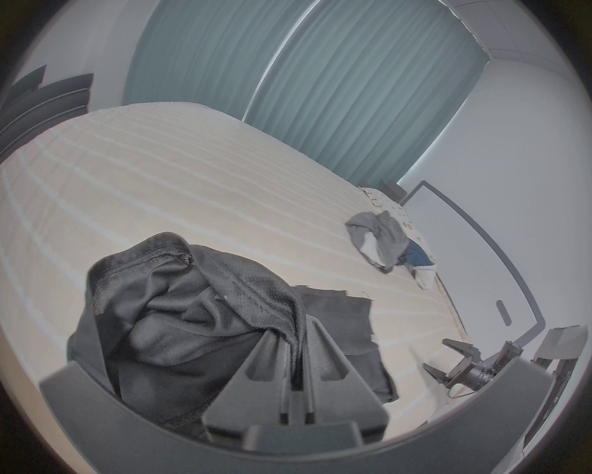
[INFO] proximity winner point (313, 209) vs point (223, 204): Point (223, 204).
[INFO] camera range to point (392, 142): 129 centimeters.
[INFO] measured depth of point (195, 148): 40 centimeters.
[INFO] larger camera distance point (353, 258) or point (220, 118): Point (220, 118).
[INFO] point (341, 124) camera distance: 124 centimeters.
